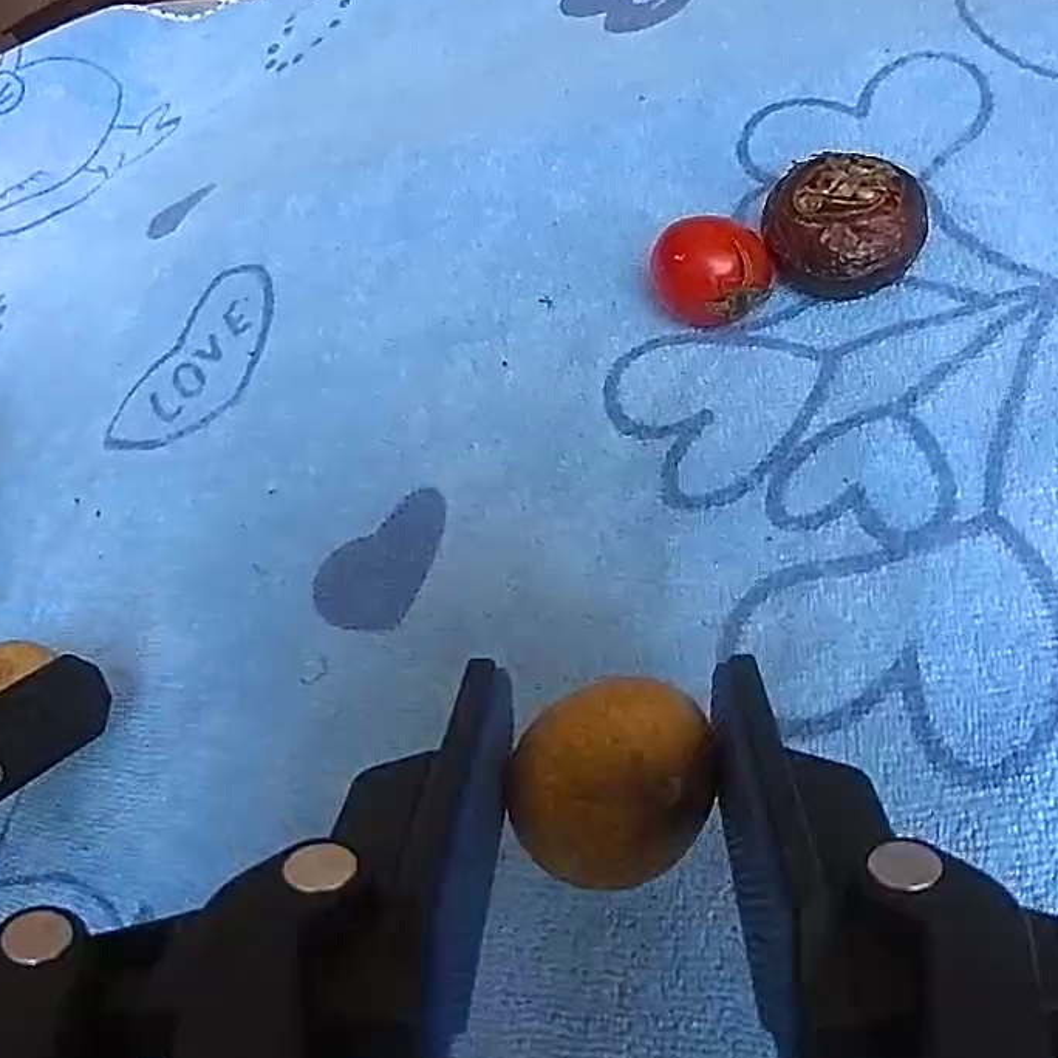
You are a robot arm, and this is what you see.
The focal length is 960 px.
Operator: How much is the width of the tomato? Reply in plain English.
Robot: A grasp on the tomato requires a jaw opening of about 2.8cm.
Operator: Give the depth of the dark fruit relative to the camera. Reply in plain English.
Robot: Measured from the camera, the dark fruit is 20.3cm away.
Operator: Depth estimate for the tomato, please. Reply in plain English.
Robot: The z-distance from the camera to the tomato is 20.9cm.
